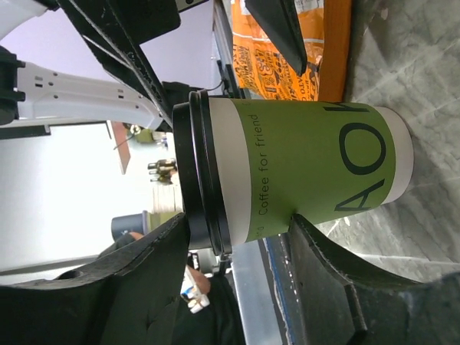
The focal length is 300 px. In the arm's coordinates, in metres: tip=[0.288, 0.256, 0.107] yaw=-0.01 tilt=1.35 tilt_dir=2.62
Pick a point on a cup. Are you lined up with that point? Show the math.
Cup: at (307, 169)
Spot straight below the gripper: (353, 205)
Error right in the image ≈ 0.012 m (measured parallel to the ground, though from here the point appears left of the landing spot)
Error up in the image ≈ 0.028 m
Image right, in the arm's axes = (cos(yaw), sin(yaw)) = (cos(-0.01), sin(-0.01)) = (1.000, -0.010)
Image up, in the arm's axes = (-sin(yaw), cos(yaw)) = (0.010, 1.000)
Move = error right × image right + error up × image up = 0.012 × (1.000, -0.010) + 0.028 × (0.010, 1.000) = (0.012, 0.028) m
Target = tip + move = (0.288, 0.256) + (0.012, 0.028) = (0.300, 0.284) m
Length of the move = √(0.012² + 0.028²) = 0.030 m
Lined up (within 0.02 m)? 0.030 ≥ 0.02, so no
